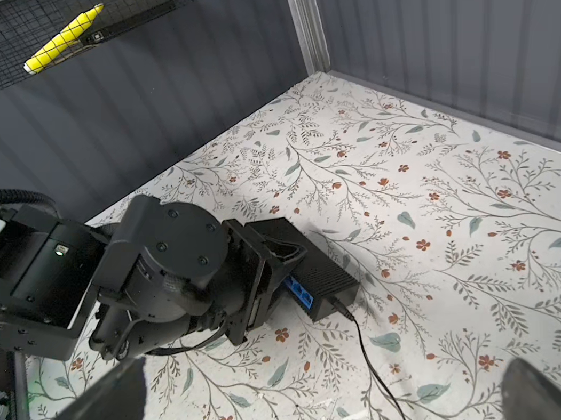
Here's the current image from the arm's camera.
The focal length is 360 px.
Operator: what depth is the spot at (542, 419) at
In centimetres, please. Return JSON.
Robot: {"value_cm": 7.8}
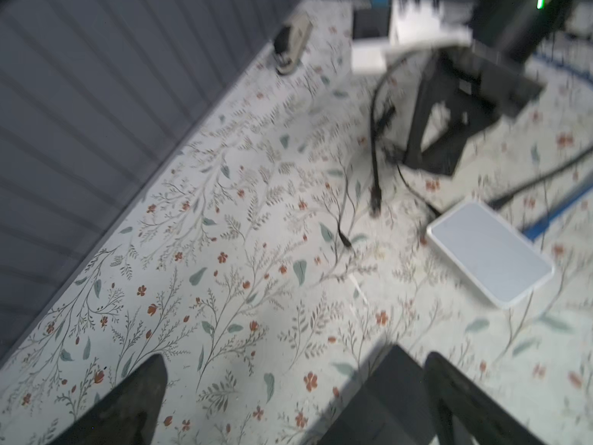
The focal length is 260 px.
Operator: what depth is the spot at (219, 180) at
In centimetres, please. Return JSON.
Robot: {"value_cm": 46.2}
